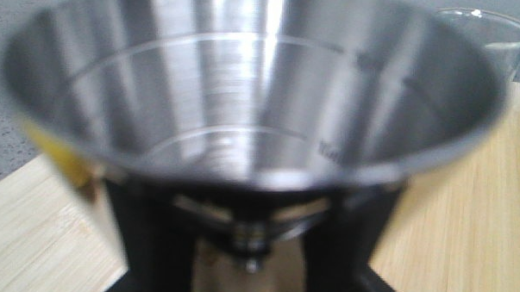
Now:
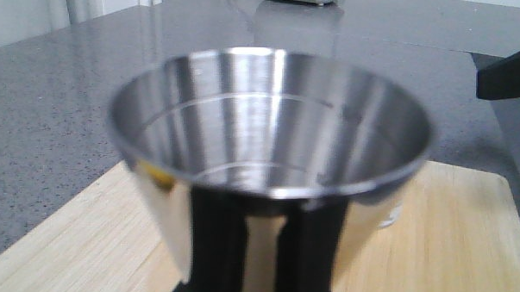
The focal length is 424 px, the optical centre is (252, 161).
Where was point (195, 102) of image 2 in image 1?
moved
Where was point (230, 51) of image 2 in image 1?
moved
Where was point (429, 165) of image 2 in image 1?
[518, 87]
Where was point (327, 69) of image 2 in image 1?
moved
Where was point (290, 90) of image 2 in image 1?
moved
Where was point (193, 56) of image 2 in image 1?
moved
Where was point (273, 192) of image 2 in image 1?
moved
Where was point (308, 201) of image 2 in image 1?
moved
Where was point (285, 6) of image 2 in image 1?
out of view
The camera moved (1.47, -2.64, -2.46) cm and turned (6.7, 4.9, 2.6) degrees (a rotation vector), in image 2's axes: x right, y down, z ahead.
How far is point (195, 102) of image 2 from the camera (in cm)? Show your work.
Match in image 1: it moved, so can't triangulate
Depth ≈ 10.3 cm
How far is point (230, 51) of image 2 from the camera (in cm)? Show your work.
Match in image 1: it moved, so can't triangulate
Depth ≈ 10.2 cm
